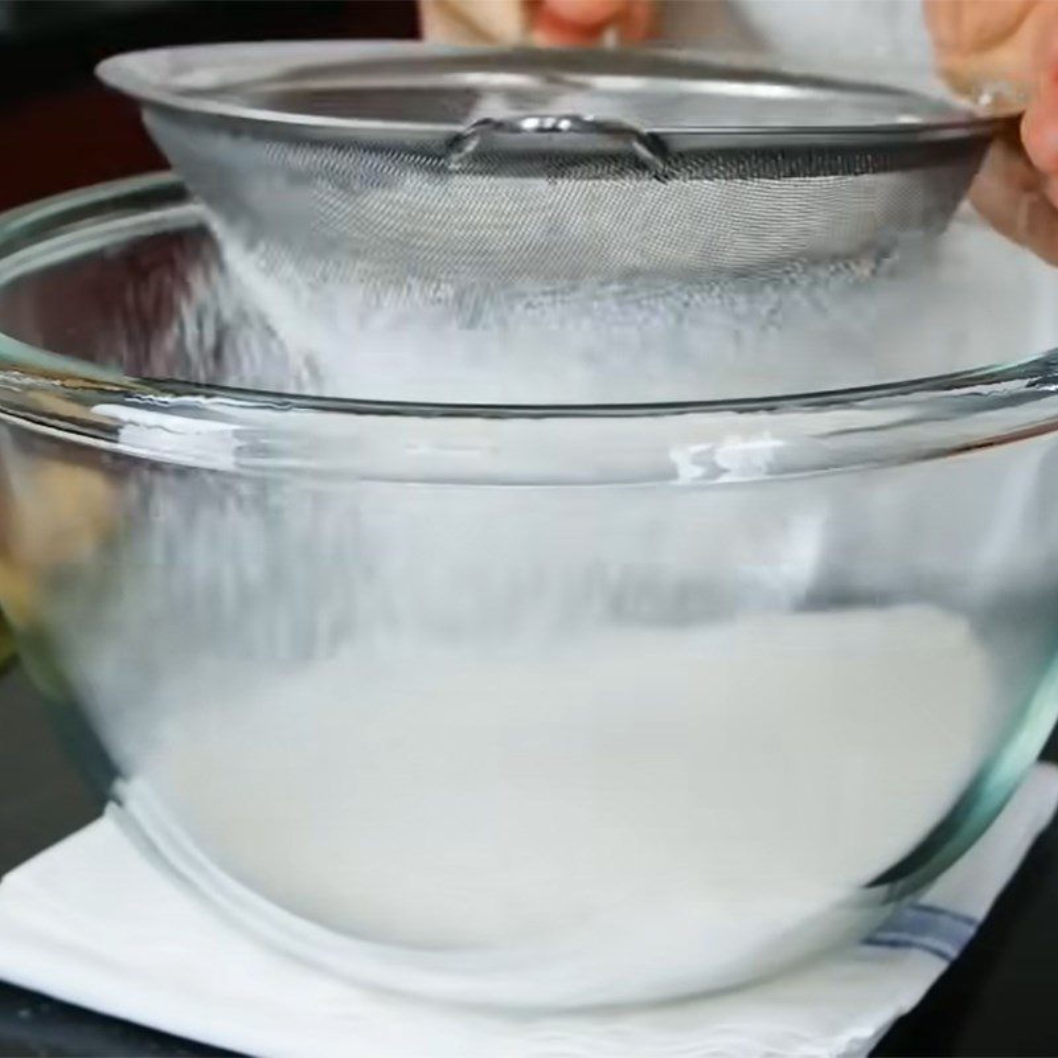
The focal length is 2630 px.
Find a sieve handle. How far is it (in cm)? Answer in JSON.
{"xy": [560, 127], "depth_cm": 57.2}
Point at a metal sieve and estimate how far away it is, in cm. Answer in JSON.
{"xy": [549, 162], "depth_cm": 56.8}
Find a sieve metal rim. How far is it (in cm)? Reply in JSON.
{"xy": [434, 134], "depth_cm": 56.8}
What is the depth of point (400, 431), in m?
0.440
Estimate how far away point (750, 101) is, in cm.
63.6
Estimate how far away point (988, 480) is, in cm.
47.3
